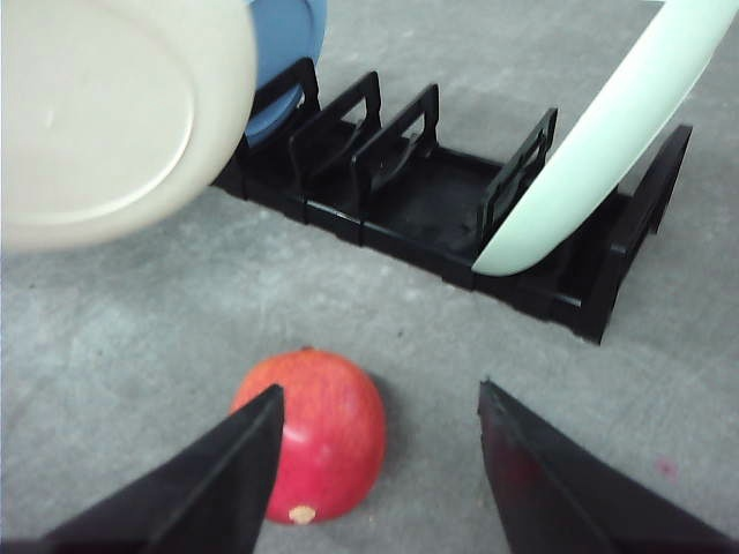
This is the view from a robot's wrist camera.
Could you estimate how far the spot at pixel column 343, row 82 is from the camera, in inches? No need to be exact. around 22 in
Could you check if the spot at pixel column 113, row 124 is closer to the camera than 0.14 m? no
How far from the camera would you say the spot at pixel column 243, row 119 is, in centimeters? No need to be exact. around 29 cm
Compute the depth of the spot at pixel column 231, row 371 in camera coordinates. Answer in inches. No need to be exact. around 13 in
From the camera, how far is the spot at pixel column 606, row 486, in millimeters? around 80 mm
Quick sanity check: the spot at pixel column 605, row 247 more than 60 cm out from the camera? no
